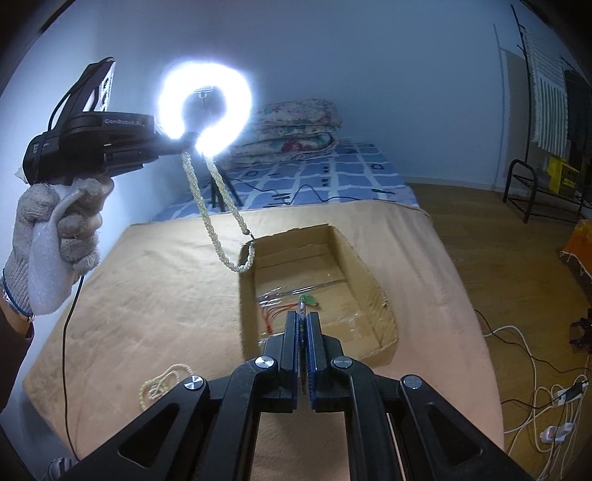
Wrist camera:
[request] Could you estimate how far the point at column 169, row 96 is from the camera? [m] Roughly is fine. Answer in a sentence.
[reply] The distance from the camera to the point at column 169, row 96 is 0.48 metres.
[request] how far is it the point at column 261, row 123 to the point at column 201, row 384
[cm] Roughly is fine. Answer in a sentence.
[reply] Measured in 3D, the distance from the point at column 261, row 123 to the point at column 201, row 384 is 120 centimetres.
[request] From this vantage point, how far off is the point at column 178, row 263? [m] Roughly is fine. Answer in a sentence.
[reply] In camera coordinates, the point at column 178, row 263 has a depth of 0.49 metres.
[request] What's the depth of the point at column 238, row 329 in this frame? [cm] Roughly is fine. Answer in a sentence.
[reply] Seen from the camera, the point at column 238, row 329 lies at a depth of 33 centimetres.
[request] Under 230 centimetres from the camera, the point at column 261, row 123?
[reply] yep
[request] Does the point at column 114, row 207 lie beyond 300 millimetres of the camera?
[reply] yep
